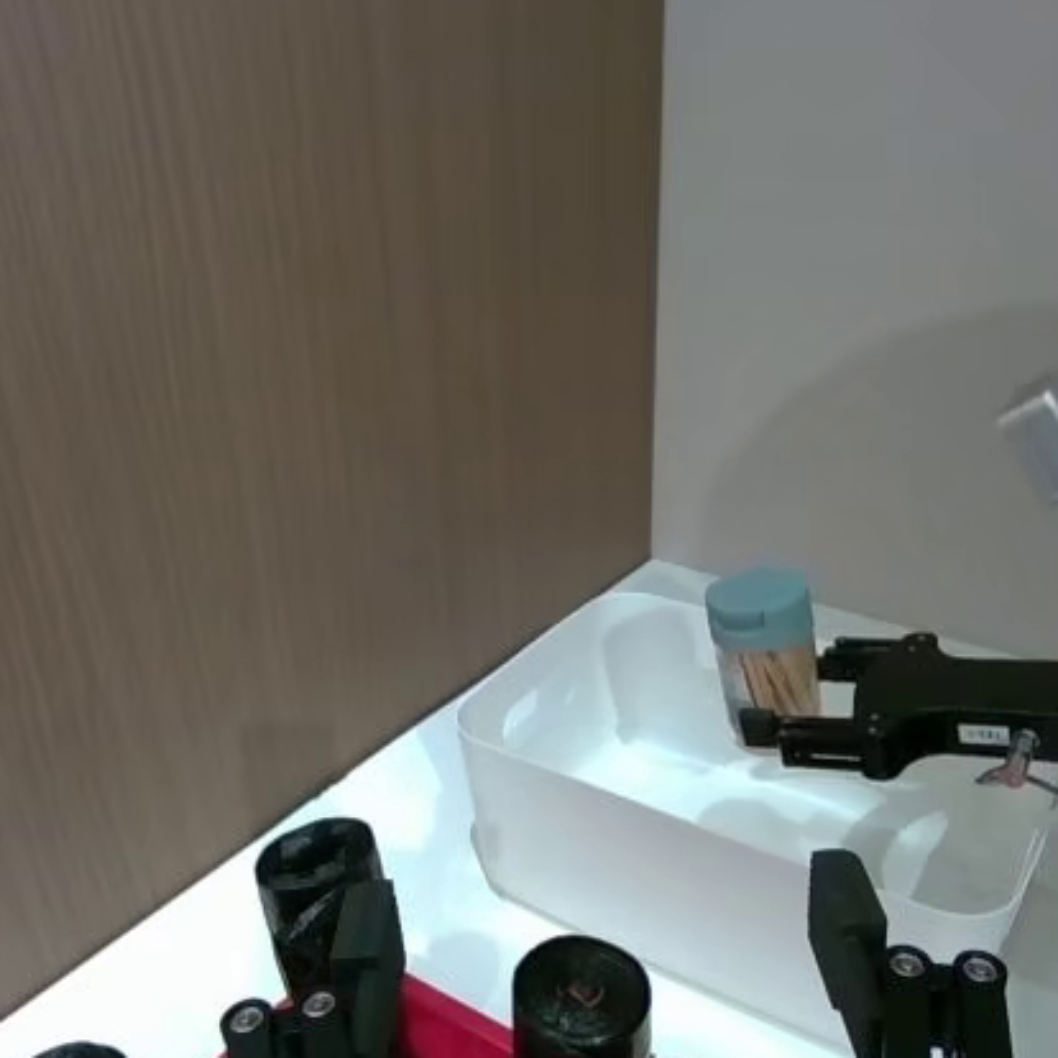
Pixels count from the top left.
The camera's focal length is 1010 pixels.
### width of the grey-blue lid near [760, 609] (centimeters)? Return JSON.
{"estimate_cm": 4.8}

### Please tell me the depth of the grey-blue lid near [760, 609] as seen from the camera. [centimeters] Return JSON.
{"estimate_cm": 46.9}

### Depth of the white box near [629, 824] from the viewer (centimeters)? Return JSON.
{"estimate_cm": 48.9}

